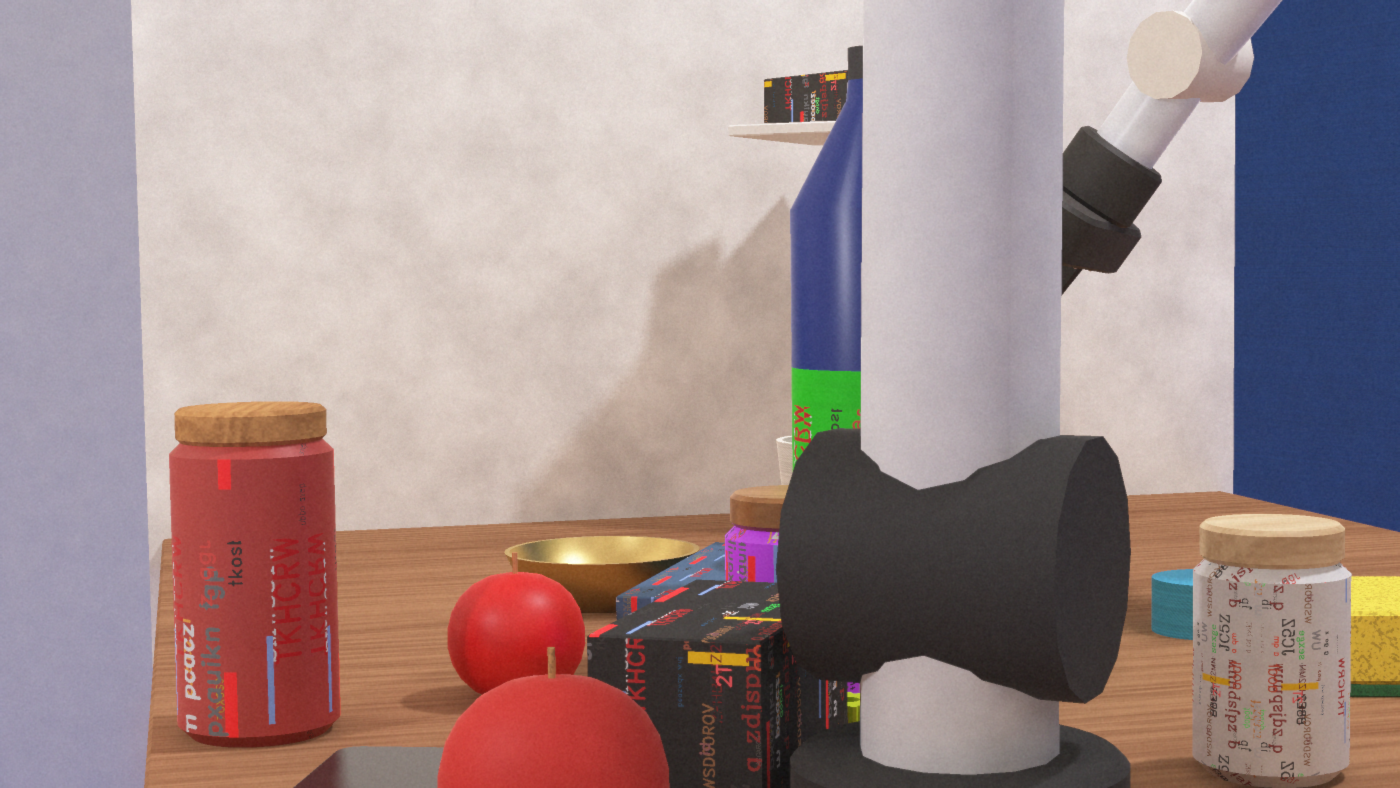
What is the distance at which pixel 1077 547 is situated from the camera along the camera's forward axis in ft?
2.28

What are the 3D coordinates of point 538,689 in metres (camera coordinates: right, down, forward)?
(-0.053, 0.097, 0.684)

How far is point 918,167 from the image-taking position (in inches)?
27.57

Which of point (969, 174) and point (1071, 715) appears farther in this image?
point (1071, 715)

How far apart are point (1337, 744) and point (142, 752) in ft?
11.38

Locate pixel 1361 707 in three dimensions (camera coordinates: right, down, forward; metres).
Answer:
(0.304, 0.144, 0.953)

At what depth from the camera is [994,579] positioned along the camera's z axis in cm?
68.2

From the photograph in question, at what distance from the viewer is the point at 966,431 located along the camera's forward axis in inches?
27.50

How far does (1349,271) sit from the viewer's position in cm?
386.5

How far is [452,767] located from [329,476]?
0.886ft

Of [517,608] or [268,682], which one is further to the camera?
[517,608]

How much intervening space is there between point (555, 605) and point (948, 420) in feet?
1.07

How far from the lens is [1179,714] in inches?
37.16

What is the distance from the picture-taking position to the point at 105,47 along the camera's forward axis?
3868 mm

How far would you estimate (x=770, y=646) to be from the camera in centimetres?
75.6

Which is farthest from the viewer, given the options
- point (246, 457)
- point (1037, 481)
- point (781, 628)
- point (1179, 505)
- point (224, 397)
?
point (1179, 505)

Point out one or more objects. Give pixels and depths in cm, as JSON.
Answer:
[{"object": "box", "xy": [718, 683], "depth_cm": 74.9}]

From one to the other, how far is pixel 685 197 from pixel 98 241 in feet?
8.19
